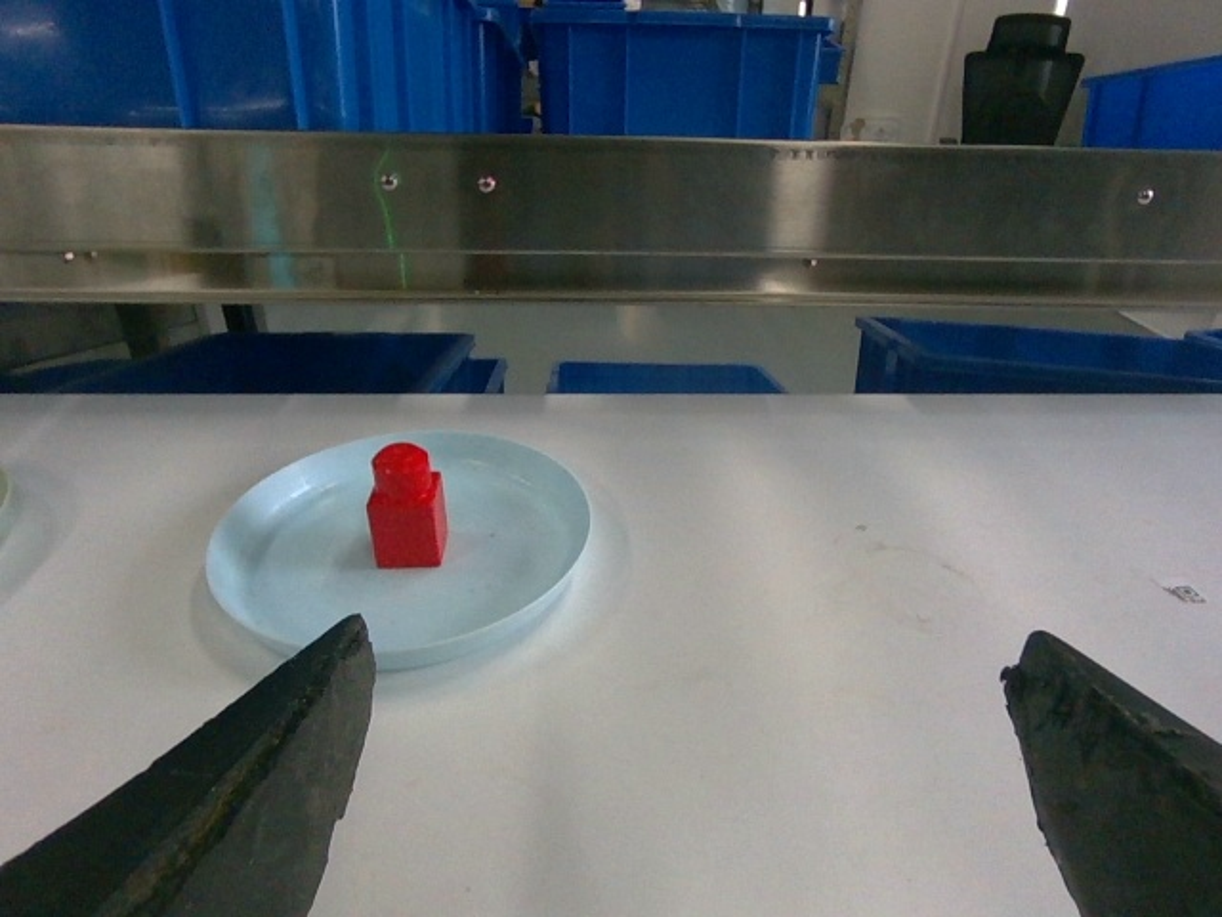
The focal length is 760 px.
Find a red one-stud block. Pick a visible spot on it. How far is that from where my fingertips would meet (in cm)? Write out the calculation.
Where the fingertips would meet: pixel (693, 644), depth ≈ 10.1 cm
Red one-stud block: pixel (405, 507), depth ≈ 35.5 cm
Ahead = object depth - fingertip depth = 35.5 - 10.1 = 25.4 cm
Right of the fingertips ≈ -11.1 cm
Down from the fingertips ≈ -0.6 cm
Total distance = √(ahead² + right² + down²) = √(25.4² + (-11.1)² + (-0.6)²) = 27.7 cm
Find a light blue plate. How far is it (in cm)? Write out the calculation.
Position in the image: (291, 568)
Edge pixels: (206, 574), (589, 529)
Size in pixels = √((589 - 206)² + (574 - 529)²) = 386 px
True size ≈ 17.8 cm
Distance from the camera = focal length × true size / size in pixels = 760 × 17.8 / 386 = 35.0 cm
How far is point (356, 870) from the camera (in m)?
0.252
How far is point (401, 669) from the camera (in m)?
0.318
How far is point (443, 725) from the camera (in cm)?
30.2
